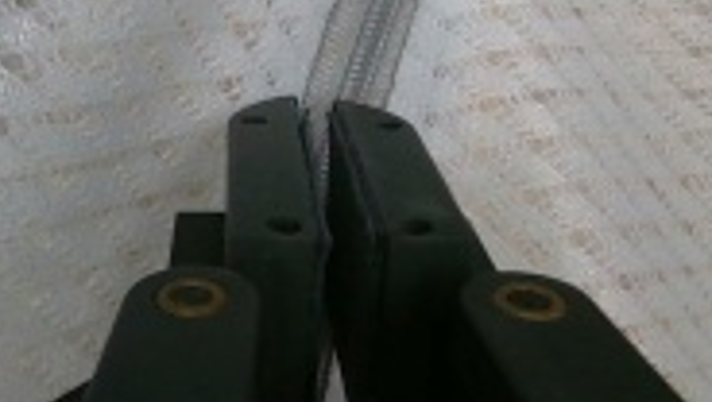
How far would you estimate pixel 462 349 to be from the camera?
0.071 metres

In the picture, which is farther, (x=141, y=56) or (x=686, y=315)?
(x=686, y=315)

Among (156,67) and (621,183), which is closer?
(156,67)

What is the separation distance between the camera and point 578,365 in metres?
0.066

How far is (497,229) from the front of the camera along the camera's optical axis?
11.0cm

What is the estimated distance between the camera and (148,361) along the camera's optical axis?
62 mm

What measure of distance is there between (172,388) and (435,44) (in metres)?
0.064

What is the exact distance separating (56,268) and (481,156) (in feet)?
0.180

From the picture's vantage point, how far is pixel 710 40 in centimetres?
13.6

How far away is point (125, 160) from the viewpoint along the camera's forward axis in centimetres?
9.8

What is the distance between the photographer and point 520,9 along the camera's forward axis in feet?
0.371

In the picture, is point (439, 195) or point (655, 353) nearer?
point (439, 195)

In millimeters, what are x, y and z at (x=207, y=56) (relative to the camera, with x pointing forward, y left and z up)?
(102, 19, 18)

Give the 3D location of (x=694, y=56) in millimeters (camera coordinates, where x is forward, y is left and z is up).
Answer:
(135, -51, 22)

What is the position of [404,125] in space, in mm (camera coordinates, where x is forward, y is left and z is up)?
(97, -5, 9)

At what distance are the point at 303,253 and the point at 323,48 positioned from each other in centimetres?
3.8

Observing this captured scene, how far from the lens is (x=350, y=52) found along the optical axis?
10.8 centimetres

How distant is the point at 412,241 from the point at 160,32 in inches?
1.72

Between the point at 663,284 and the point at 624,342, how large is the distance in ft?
0.207

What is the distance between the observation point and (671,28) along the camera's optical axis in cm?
13.5

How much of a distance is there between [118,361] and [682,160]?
0.098 m
